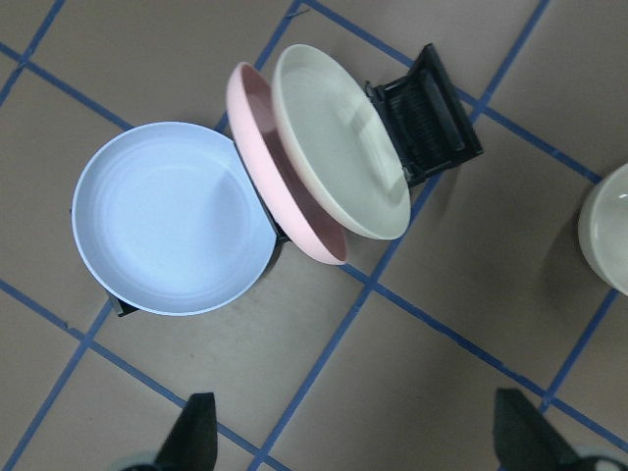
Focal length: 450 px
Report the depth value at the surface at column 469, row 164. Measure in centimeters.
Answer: 50.6 centimeters
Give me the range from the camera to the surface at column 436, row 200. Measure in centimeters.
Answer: 50.8 centimeters
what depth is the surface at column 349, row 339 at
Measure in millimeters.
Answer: 516 millimeters
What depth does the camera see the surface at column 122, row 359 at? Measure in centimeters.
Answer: 52.4 centimeters
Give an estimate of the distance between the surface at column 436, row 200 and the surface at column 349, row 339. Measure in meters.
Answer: 0.184 meters
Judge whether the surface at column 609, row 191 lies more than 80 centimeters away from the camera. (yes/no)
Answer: No
